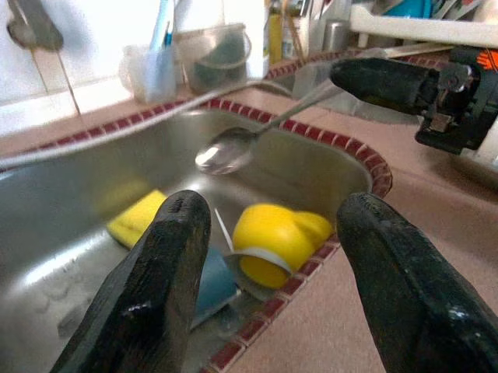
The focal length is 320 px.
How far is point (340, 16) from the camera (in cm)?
75.8
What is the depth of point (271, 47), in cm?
65.2
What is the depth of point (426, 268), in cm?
6.4
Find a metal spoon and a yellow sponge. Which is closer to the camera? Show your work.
Metal spoon: pixel (229, 151), depth: about 31.4 cm
Yellow sponge: pixel (128, 225), depth: about 43.4 cm
Comparison: 31.4 < 43.4
Answer: metal spoon
